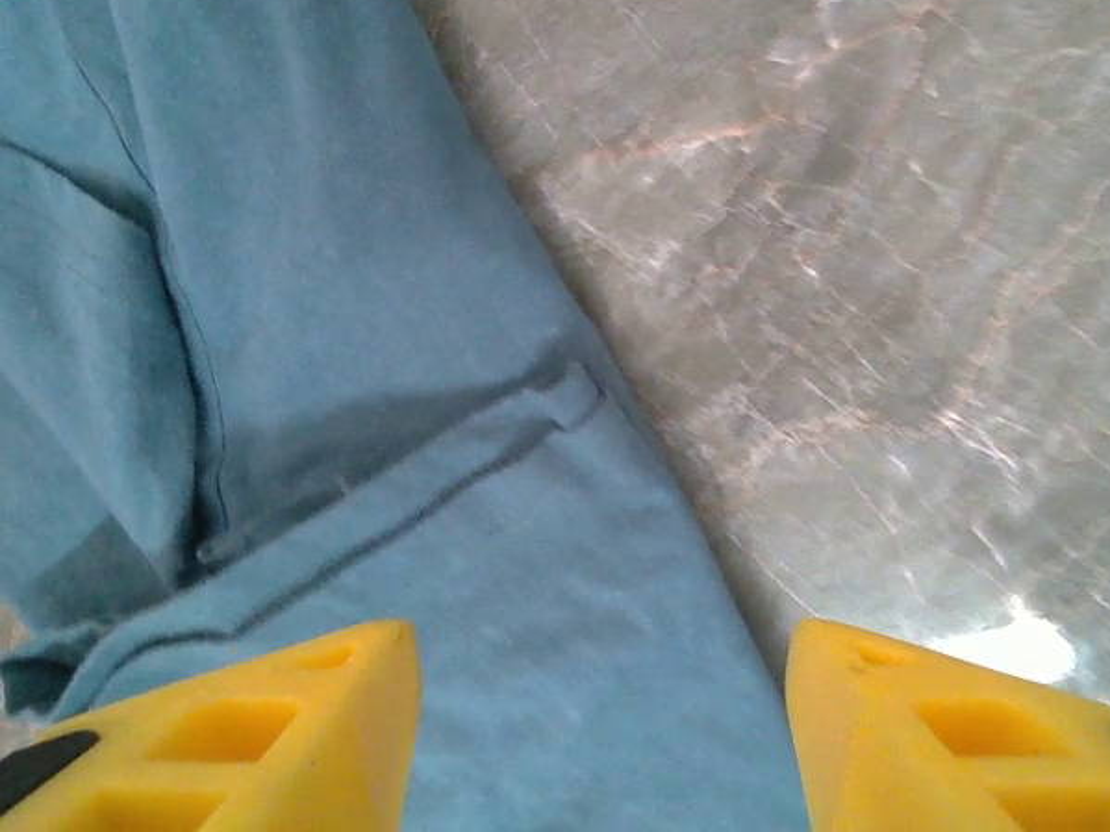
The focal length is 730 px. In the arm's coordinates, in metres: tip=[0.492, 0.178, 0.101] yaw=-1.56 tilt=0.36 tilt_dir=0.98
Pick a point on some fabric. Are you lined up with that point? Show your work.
Fabric: pixel (315, 401)
Where the gripper would land: (705, 454)
Error right in the image ≈ -0.091 m
Error up in the image ≈ 0.010 m
Image right, in the arm's axes = (cos(yaw), sin(yaw)) = (cos(-1.56), sin(-1.56)) = (0.011, -1.000)
Image up, in the arm's axes = (-sin(yaw), cos(yaw)) = (1.000, 0.011)
Move = error right * image right + error up * image up = -0.091 * (0.011, -1.000) + 0.010 * (1.000, 0.011) = (0.009, 0.091) m
Goal = tip + move = (0.492, 0.178) + (0.009, 0.091) = (0.501, 0.269) m
Distance to move = sqrt(0.009^2 + 0.091^2) = 0.091 m
Lined up (within 0.02 m)? 0.091 >= 0.02, so no
